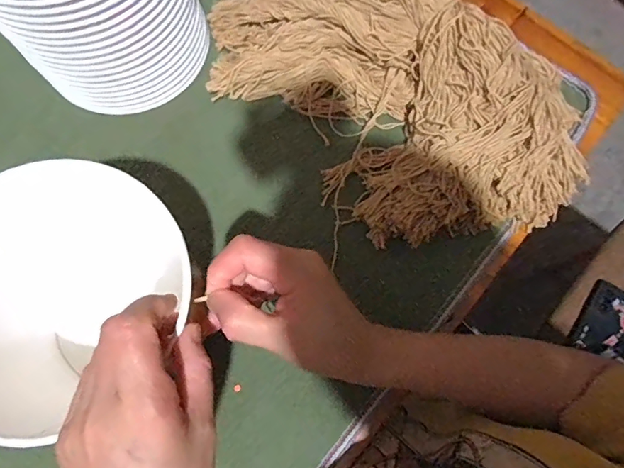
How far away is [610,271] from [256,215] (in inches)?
23.24

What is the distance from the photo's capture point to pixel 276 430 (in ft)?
1.199

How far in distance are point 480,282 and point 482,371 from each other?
0.095 metres

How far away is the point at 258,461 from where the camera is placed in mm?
360

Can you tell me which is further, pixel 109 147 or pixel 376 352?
pixel 109 147

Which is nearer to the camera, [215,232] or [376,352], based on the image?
[376,352]

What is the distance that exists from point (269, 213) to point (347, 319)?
0.163 meters

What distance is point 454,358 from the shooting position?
336 mm

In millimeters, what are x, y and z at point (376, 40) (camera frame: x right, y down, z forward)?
(60, -180, 408)

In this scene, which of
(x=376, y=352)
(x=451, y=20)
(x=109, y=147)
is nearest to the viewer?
(x=376, y=352)

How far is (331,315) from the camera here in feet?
0.913

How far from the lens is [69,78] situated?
410 mm

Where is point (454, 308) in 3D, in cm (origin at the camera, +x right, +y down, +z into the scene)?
(12.9, 6.7, 39.2)

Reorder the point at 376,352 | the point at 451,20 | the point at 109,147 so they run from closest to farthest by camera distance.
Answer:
the point at 376,352
the point at 451,20
the point at 109,147

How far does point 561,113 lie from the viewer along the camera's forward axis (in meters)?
0.418

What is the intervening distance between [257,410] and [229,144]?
250 mm

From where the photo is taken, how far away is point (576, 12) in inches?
51.32

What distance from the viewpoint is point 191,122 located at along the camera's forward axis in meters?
0.457

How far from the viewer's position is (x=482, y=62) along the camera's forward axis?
1.208 ft

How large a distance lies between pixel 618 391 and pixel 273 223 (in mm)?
306

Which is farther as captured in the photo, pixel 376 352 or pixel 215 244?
pixel 215 244

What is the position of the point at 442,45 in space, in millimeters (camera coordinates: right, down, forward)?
(115, -165, 381)

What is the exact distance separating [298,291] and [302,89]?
23.4cm
